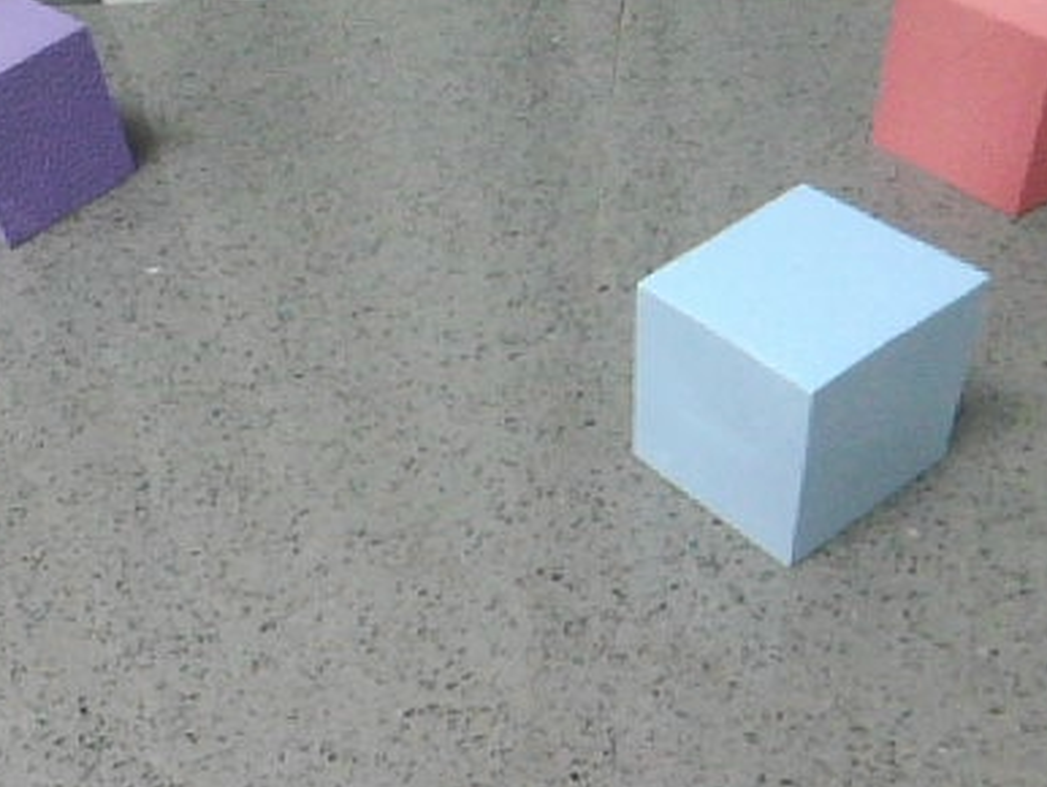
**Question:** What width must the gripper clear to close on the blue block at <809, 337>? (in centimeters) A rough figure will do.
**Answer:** Approximately 9 centimeters.

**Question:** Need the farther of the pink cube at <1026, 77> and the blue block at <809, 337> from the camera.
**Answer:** The pink cube is farther.

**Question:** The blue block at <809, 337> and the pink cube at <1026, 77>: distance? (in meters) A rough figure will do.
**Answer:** Straight line: 0.15 meters.

